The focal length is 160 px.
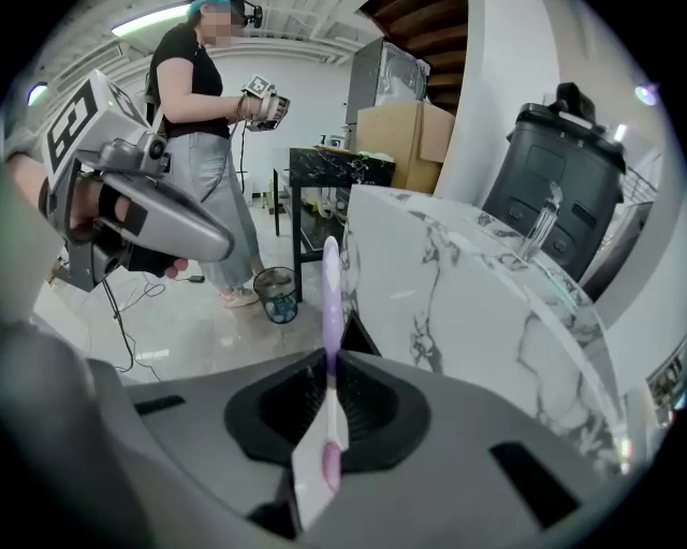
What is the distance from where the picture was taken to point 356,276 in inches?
11.07

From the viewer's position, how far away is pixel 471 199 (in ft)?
2.422

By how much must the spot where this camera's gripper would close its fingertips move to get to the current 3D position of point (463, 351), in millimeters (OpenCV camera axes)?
(123, 19, 10)

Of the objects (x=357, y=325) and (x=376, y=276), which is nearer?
(x=376, y=276)

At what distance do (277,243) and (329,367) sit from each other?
1.598m

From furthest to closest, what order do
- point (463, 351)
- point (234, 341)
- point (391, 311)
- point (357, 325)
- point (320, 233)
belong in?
point (320, 233), point (234, 341), point (357, 325), point (391, 311), point (463, 351)

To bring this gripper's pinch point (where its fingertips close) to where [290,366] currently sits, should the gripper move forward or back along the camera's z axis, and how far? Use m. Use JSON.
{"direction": "back", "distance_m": 0.023}

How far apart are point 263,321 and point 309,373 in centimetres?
94.3

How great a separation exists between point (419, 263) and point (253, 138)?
121.60 inches

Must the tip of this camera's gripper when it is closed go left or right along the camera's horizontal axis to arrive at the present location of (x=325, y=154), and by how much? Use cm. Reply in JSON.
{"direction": "left", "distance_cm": 3.5}

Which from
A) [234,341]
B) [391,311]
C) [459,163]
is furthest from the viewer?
[234,341]

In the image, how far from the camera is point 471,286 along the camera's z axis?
0.106 meters

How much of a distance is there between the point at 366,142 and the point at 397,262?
0.987 meters

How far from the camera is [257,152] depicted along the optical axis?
6.889ft

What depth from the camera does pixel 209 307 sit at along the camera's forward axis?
2.938ft

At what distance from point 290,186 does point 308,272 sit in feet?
2.521

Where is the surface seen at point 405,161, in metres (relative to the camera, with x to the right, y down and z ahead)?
(0.321, -0.523, 0.632)

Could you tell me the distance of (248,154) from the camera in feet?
6.777

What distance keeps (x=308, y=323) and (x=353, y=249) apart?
76.8cm

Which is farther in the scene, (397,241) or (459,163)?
(459,163)

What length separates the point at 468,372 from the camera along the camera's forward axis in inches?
4.33

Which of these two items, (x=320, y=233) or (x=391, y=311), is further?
(x=320, y=233)

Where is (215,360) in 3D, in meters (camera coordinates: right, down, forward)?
(-0.641, 0.466, 0.669)

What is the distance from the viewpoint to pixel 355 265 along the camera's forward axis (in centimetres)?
27.7

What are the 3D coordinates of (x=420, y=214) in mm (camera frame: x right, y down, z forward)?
(91, -63, 159)

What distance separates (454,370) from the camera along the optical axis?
12.4 cm

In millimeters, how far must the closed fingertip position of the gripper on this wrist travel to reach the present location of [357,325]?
199
